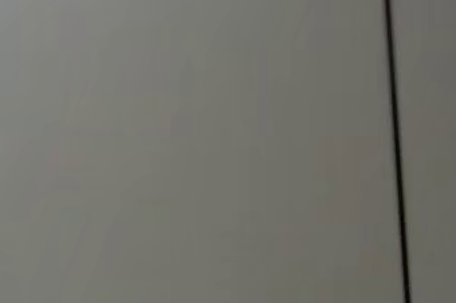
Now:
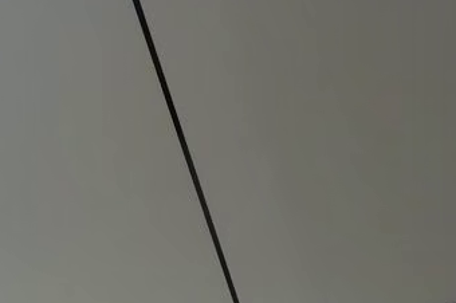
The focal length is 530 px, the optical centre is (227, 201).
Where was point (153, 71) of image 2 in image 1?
[397, 297]
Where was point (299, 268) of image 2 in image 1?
out of view
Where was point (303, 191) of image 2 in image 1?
out of view
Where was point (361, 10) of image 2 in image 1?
out of view
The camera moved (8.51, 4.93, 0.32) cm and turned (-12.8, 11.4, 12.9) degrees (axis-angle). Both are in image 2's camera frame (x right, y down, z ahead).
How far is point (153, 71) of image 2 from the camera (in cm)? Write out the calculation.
Same point in image 1: (397, 297)
Lens distortion: small
Without the rotation = (397, 297) rotated by (12.8, -11.4, -12.9) degrees = (289, 150)
Disparity in x = 289 - 153 = 136 px
Pixels from centre = 289 - 227 = 62 px
Depth = (focal length * move right - pixels from centre * move ahead) / disparity = (530 * 8.51 - 62 * 0.32) / 136 = (4510.3 - 19.84) / 136 = 4490.46 / 136 = 33.0 cm
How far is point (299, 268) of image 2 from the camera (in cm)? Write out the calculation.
Same point in image 1: out of view, so can't triangulate
Estimated depth ~ 39.5 cm
